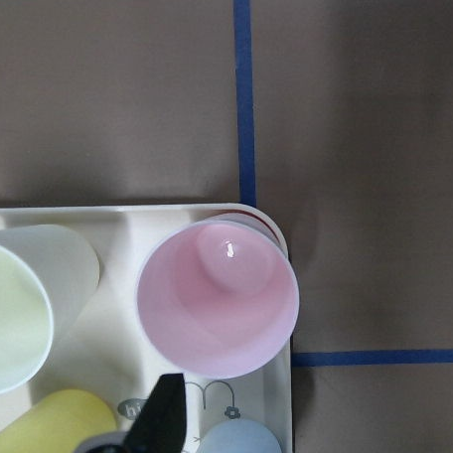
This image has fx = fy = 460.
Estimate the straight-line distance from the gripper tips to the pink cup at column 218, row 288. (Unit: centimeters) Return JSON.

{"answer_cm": 15.1}

